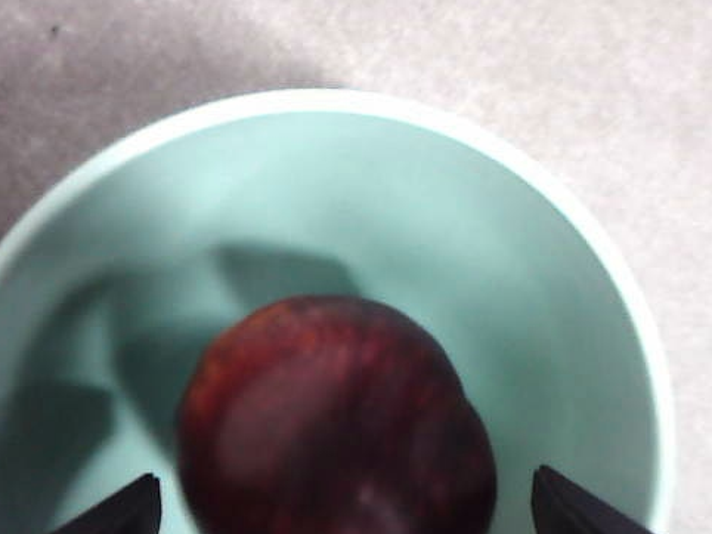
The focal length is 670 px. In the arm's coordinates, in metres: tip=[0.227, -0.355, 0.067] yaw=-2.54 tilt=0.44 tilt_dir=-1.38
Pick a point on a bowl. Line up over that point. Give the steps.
Bowl: at (310, 105)
Spot straight below the gripper: (354, 489)
Error right in the image ≈ -0.010 m
Error up in the image ≈ 0.064 m
Image right, in the arm's axes = (cos(yaw), sin(yaw)) = (cos(-2.54), sin(-2.54)) = (-0.824, -0.566)
Image up, in the arm's axes = (-sin(yaw), cos(yaw)) = (0.566, -0.824)
Move = error right × image right + error up × image up = -0.010 × (-0.824, -0.566) + 0.064 × (0.566, -0.824) = (0.044, -0.047) m
Target = tip + move = (0.227, -0.355) + (0.044, -0.047) = (0.271, -0.402) m
Length of the move = √(0.044² + (-0.047)²) = 0.064 m
Lined up to begin with (within 0.02 m)? 0.064 ≥ 0.02, so no
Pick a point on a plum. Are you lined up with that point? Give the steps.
Plum: at (334, 475)
Spot straight below the gripper: (354, 489)
Error right in the image ≈ -0.007 m
Error up in the image ≈ 0.006 m
Image right, in the arm's axes = (cos(yaw), sin(yaw)) = (cos(-2.54), sin(-2.54)) = (-0.824, -0.566)
Image up, in the arm's axes = (-sin(yaw), cos(yaw)) = (0.566, -0.824)
Move = error right × image right + error up × image up = -0.007 × (-0.824, -0.566) + 0.006 × (0.566, -0.824) = (0.009, -0.001) m
Target = tip + move = (0.227, -0.355) + (0.009, -0.001) = (0.236, -0.356) m
Length of the move = √(0.009² + (-0.001)²) = 0.009 m
Lined up (within 0.02 m)? 0.009 < 0.02, so yes
